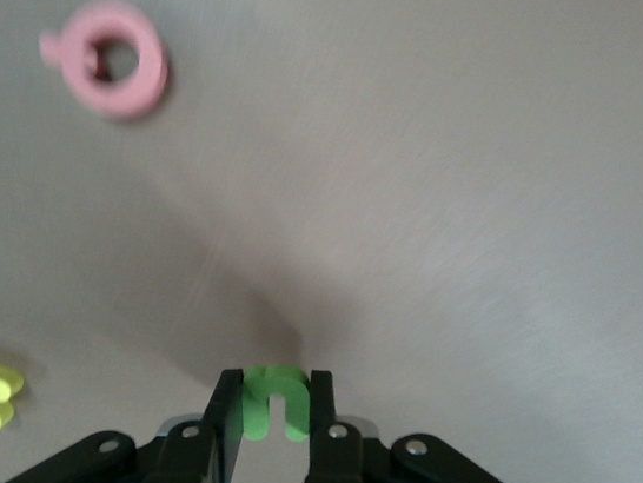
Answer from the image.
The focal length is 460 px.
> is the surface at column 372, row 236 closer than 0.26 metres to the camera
Yes
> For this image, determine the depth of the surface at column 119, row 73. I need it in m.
I'd estimate 0.148 metres.
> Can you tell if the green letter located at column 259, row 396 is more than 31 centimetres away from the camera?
No
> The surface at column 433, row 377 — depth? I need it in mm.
The depth is 171 millimetres.
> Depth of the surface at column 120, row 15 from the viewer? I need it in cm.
The surface at column 120, row 15 sits about 13.8 centimetres away.
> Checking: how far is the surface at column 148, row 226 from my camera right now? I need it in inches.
It's 6.2 inches away.
